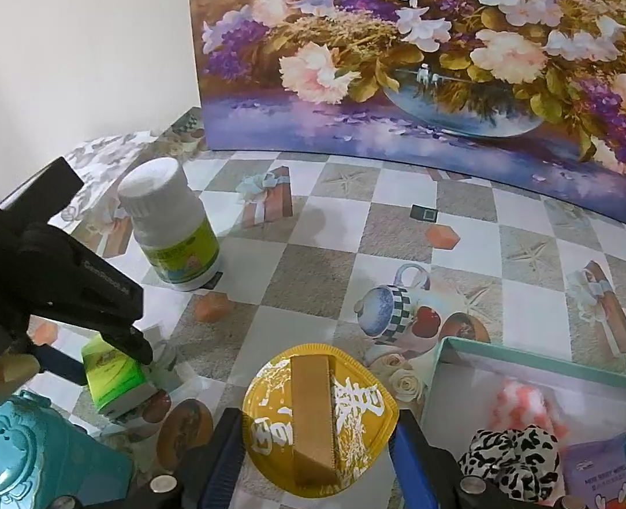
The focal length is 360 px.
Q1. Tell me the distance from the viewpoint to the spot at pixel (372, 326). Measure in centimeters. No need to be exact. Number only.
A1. 25

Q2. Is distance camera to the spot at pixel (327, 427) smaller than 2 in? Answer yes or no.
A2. No.

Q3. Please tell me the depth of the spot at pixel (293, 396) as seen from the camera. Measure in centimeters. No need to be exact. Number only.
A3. 11

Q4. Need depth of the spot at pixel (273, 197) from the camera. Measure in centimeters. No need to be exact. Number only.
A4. 37

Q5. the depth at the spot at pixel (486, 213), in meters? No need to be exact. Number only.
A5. 0.32

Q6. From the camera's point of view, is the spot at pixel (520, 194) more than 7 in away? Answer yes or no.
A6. Yes.

